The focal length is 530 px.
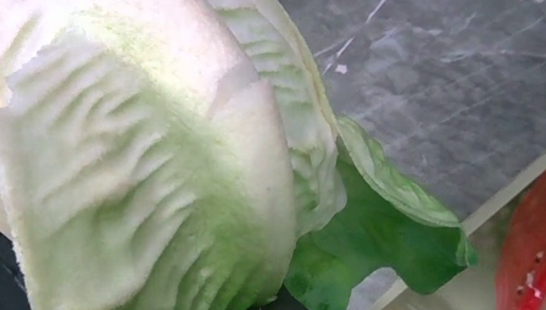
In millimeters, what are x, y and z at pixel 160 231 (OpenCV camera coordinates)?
(-17, 11, 78)

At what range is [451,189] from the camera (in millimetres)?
371

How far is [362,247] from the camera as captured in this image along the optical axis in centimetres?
15.2

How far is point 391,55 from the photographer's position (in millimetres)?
383

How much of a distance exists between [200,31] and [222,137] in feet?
0.053

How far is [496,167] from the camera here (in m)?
0.365

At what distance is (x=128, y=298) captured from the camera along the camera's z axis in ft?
0.233

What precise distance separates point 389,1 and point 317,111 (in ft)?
0.978

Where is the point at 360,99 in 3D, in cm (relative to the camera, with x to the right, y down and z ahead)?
(6.1, -3.9, 38.8)

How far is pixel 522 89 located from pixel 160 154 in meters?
0.339

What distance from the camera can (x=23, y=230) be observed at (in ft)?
0.210

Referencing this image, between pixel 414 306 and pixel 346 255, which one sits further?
pixel 414 306

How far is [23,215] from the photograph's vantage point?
64 mm

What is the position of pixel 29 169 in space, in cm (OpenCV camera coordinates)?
(-3.1, 0.2, 6.5)

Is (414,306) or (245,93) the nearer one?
(245,93)

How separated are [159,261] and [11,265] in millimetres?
438

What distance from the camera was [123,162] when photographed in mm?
73

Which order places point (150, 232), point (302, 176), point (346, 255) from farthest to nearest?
point (346, 255)
point (302, 176)
point (150, 232)

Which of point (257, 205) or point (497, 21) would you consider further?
point (497, 21)

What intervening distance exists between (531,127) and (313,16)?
0.546ft

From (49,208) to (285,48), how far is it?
5.4cm

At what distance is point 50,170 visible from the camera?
67mm

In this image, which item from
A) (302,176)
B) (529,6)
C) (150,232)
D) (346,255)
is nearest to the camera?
(150,232)
